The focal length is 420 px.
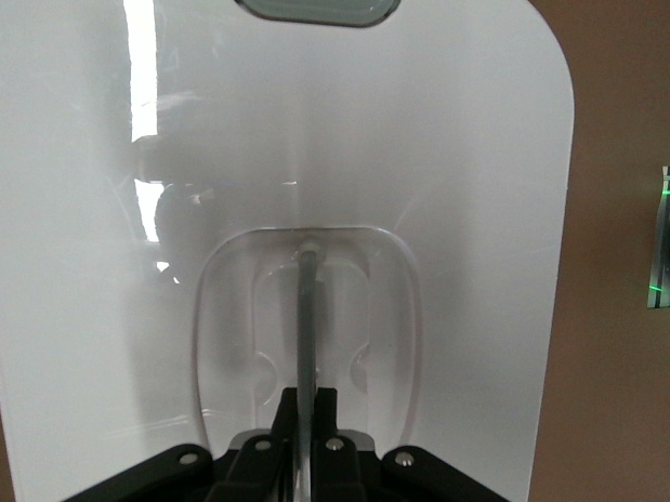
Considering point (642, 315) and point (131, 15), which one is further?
point (642, 315)

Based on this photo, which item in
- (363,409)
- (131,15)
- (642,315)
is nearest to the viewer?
(131,15)

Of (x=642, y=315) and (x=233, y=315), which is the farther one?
(x=642, y=315)

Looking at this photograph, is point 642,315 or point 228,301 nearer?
point 228,301

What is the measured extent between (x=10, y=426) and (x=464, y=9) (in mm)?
259

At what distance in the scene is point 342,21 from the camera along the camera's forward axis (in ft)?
0.55

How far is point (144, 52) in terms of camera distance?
6.37 inches

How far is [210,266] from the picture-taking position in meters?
0.18

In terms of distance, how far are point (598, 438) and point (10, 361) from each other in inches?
19.84

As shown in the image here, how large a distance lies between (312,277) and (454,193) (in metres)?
0.07

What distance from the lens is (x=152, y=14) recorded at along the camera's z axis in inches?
6.28

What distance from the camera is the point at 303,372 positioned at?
165 millimetres

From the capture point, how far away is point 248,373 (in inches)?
7.44

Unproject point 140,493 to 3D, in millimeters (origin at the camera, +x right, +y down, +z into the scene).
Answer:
(-45, 56, 95)

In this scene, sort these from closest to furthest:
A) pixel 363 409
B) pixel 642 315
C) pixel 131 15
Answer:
pixel 131 15
pixel 363 409
pixel 642 315

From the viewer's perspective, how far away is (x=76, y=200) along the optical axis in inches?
6.63

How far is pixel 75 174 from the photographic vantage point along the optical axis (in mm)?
166

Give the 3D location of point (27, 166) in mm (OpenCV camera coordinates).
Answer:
(-118, -33, 160)

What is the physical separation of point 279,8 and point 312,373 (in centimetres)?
14.5

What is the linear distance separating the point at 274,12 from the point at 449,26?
0.07 m

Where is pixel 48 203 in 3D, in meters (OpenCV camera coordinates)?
(-0.114, -0.019, 0.165)

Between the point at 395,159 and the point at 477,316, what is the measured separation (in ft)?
0.28

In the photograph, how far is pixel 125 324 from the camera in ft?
0.60
